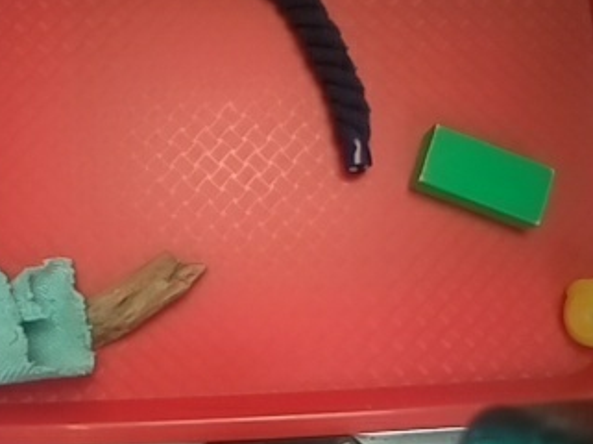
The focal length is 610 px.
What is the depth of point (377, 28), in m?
0.31
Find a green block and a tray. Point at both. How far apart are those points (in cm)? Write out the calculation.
Green block: at (484, 174), depth ≈ 30.0 cm
Tray: at (48, 73), depth ≈ 30.9 cm
Offset in the image plane ≈ 22.6 cm
Depth offset = 30.9 - 30.0 = 0.9 cm
Total distance = sqrt(offset in the image plane^2 + depth offset^2) = sqrt(22.6^2 + 0.9^2) = 22.6 cm
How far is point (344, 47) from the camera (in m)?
0.31
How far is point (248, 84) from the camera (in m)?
0.31
